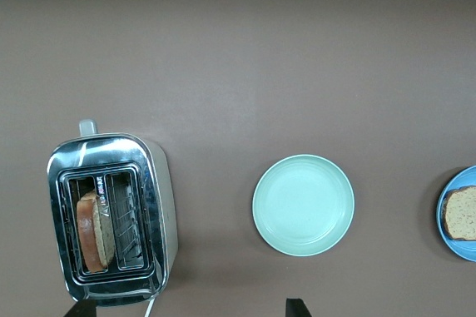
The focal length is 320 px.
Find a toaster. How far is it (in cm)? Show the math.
Position in the image: (121, 167)
Endpoints: (103, 134), (124, 303)
Apparent span = sqrt((124 - 103)^2 + (303 - 134)^2) = 170 px
Physical span ≈ 24.3 cm
Depth = focal length * physical span / apparent span = 320 * 24.3 / 170 = 45.7 cm
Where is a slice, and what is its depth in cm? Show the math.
Position in the image: (460, 201)
Endpoints: (459, 189), (459, 240)
Apparent span = 240 - 189 = 51 px
Physical span ≈ 10.1 cm
Depth = focal length * physical span / apparent span = 320 * 10.1 / 51 = 63.4 cm
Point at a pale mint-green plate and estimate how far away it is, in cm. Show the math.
Position in the image: (303, 201)
Endpoints: (253, 205), (354, 205)
Apparent span = 354 - 253 = 101 px
Physical span ≈ 19.5 cm
Depth = focal length * physical span / apparent span = 320 * 19.5 / 101 = 61.8 cm
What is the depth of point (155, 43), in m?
0.61
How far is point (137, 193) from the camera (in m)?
0.45
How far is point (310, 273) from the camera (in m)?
0.65
